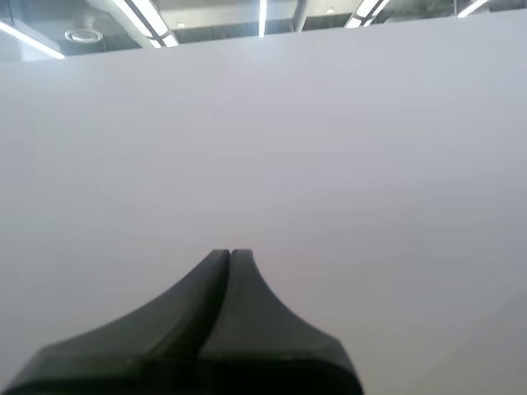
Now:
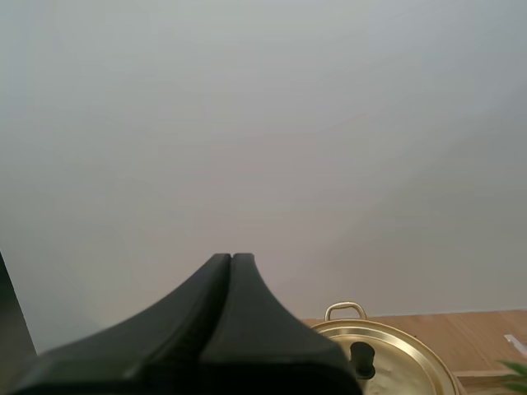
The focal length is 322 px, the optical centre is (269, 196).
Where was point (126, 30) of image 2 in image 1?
[124, 283]
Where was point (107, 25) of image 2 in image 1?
[105, 279]
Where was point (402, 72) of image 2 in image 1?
[384, 309]
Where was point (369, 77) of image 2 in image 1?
[354, 316]
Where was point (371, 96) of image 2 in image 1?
[358, 331]
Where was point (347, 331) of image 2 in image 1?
out of view
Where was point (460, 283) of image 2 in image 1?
out of view
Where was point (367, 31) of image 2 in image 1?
[350, 279]
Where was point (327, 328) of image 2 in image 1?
out of view
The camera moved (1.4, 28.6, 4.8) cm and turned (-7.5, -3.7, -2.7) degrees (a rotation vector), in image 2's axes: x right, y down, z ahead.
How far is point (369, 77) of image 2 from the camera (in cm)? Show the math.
Same point in image 1: (354, 316)
Lens distortion: small
Corrected for the turn = (354, 316) rotated by (7.5, 3.7, 2.7) degrees = (368, 276)
Parallax in y = 276 − 77 = 199 px
Pixels from centre = 276 − 196 = 80 px
Depth = (focal length × move down − pixels from centre × move ahead) / parallax = (322 × 28.6 − 80 × 4.8) / 199 = (9209.2 − 384) / 199 = 8825.2 / 199 = 44.3 cm
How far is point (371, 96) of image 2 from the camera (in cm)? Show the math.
Same point in image 1: (358, 331)
Lens distortion: small
Corrected for the turn = (358, 331) rotated by (7.5, 3.7, 2.7) degrees = (371, 290)
Parallax in y = 290 − 96 = 194 px
Pixels from centre = 290 − 196 = 94 px
Depth = (focal length × move down − pixels from centre × move ahead) / parallax = (322 × 28.6 − 94 × 4.8) / 194 = (9209.2 − 451.2) / 194 = 8758 / 194 = 45.1 cm
